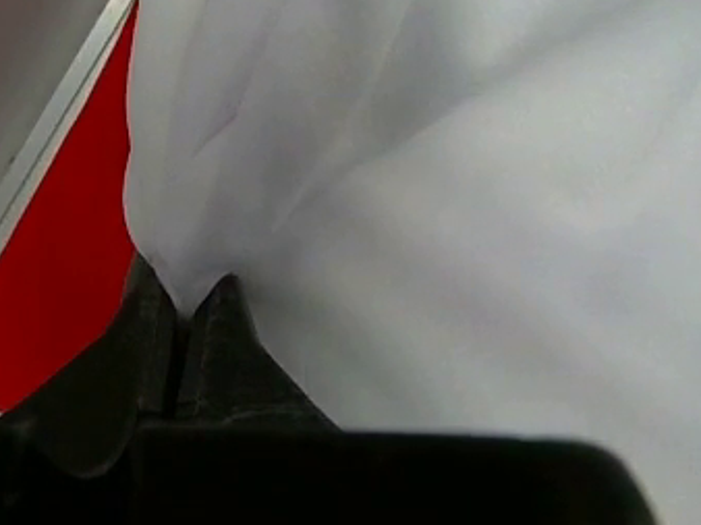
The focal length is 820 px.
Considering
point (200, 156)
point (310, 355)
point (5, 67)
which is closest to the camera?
point (200, 156)

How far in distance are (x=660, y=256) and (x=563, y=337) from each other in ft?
0.091

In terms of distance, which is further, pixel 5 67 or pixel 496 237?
pixel 5 67

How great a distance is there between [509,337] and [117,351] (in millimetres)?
96

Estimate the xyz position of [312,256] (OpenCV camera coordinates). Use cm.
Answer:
(-0.8, -0.1, 16.5)

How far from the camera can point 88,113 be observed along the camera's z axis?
8.95 inches

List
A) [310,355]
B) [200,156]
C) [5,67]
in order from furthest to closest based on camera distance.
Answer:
[5,67], [310,355], [200,156]

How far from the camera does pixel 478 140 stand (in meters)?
0.171

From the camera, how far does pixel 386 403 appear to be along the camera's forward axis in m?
0.173

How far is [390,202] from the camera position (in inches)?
6.59

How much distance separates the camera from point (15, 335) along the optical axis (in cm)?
22.8

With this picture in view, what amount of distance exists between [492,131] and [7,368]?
6.03 inches

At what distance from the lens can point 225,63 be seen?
5.30 inches

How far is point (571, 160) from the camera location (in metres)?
0.175

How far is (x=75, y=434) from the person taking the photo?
2.96 inches

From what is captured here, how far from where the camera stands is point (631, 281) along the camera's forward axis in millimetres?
181

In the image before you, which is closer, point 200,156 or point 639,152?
point 200,156

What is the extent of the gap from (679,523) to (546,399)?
0.038 meters

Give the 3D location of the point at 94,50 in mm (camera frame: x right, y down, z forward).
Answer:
(-81, -67, 246)

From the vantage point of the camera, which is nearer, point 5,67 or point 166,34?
point 166,34

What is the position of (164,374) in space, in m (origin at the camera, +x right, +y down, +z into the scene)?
(-0.022, 0.013, 0.095)
